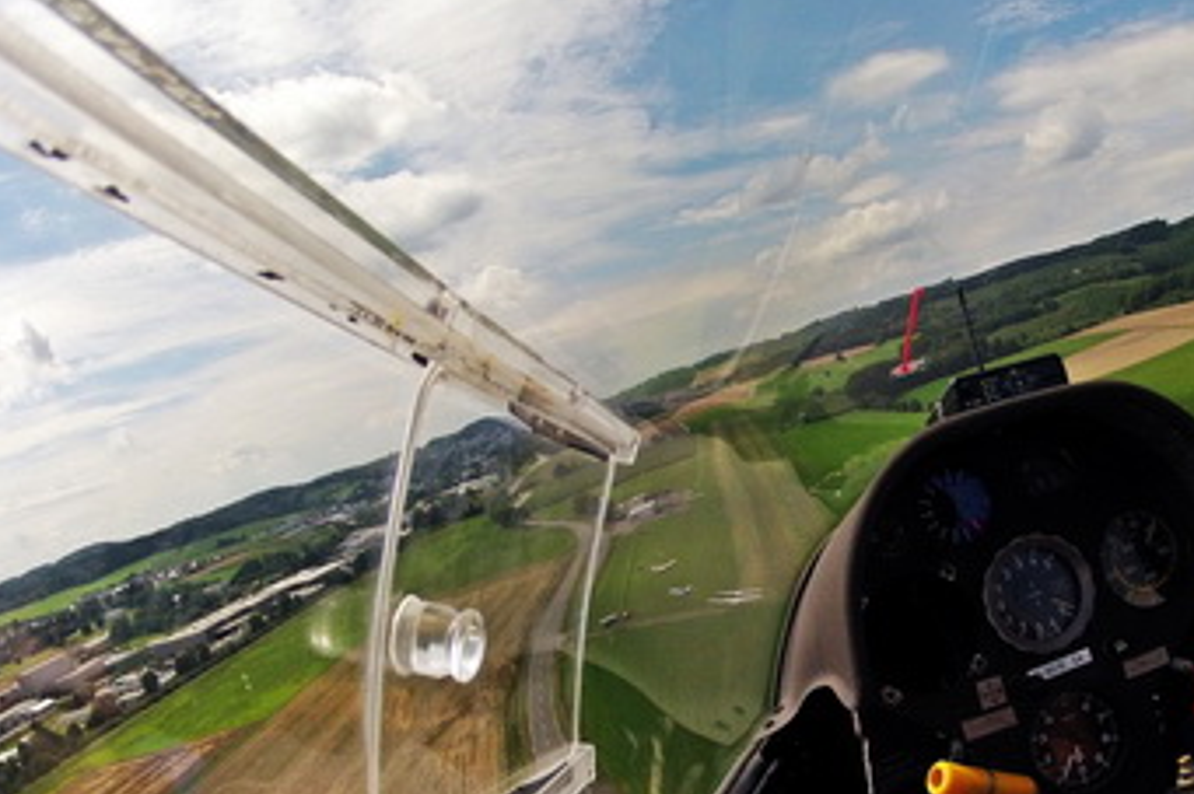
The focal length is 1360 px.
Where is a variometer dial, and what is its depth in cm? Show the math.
Pixel: (1038, 592)
Edge pixels: (1034, 533), (1041, 652)
Size in pixels = sqrt((1041 - 1034)^2 + (652 - 533)^2) = 119 px
Real size ≈ 8.1 cm
Depth = focal length * real size / size in pixels = 1360 * 8.1 / 119 = 92.6 cm
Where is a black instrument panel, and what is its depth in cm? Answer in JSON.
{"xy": [1027, 603], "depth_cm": 92.0}
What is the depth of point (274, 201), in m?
0.398
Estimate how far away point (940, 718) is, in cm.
88.0
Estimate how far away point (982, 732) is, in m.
0.885
